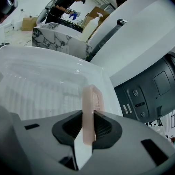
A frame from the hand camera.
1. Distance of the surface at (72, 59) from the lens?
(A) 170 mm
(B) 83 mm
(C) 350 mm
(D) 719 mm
A
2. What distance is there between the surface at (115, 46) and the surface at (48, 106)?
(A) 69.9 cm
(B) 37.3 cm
B
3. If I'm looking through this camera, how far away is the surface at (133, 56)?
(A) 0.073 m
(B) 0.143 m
B
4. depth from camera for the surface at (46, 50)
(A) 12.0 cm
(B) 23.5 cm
A
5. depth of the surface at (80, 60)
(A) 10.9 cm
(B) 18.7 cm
B
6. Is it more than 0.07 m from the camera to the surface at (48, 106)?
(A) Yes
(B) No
A
